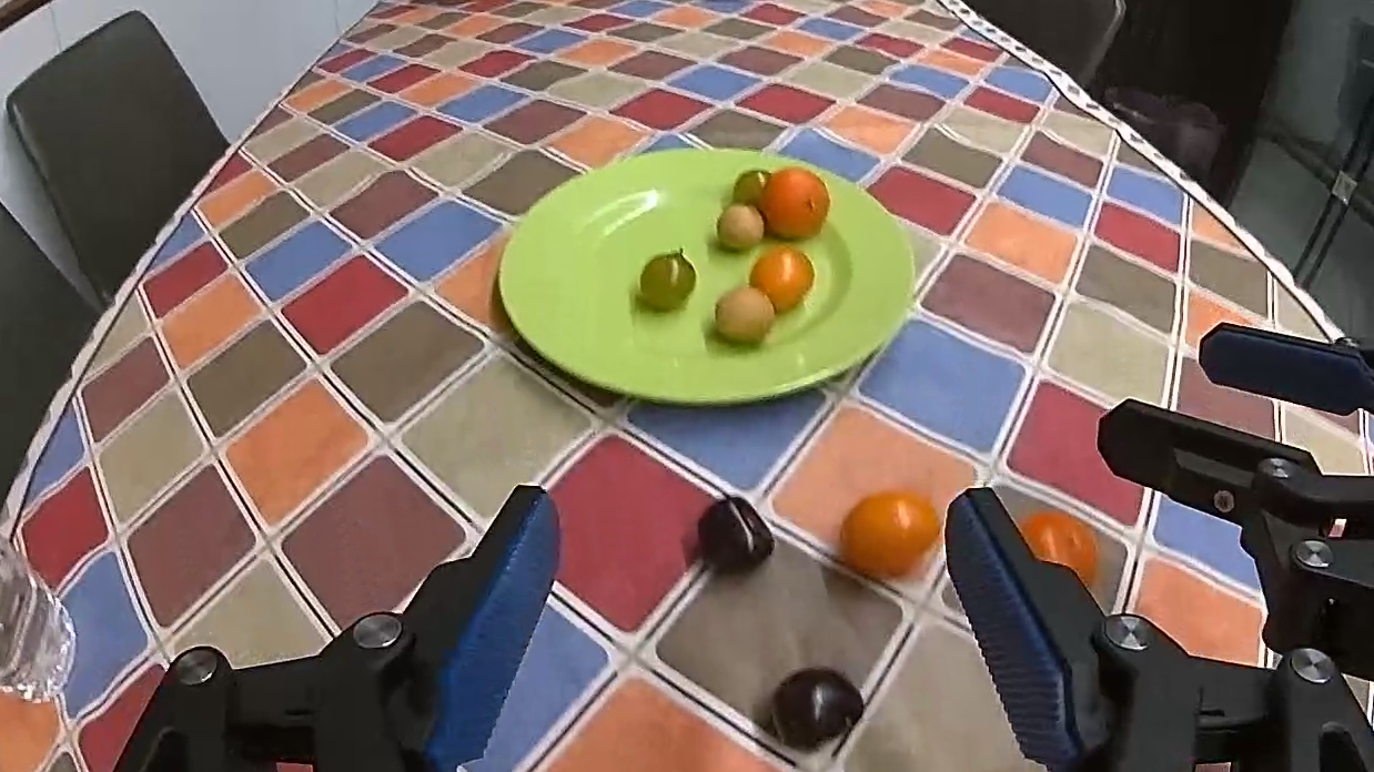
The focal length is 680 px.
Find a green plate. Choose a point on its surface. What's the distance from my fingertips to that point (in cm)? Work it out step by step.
Where the fingertips would meet: at (751, 498), depth ≈ 13.1 cm
Green plate: at (572, 261), depth ≈ 36.7 cm
Forward = object depth - fingertip depth = 36.7 - 13.1 = 23.6 cm
Right of the fingertips ≈ -10.0 cm
Down from the fingertips ≈ -6.8 cm
Total distance = √(forward² + right² + down²) = √(23.6² + (-10.0)² + (-6.8)²) = 26.5 cm
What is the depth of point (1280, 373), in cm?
15.3
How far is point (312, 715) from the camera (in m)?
0.061
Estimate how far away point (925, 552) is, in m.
0.251
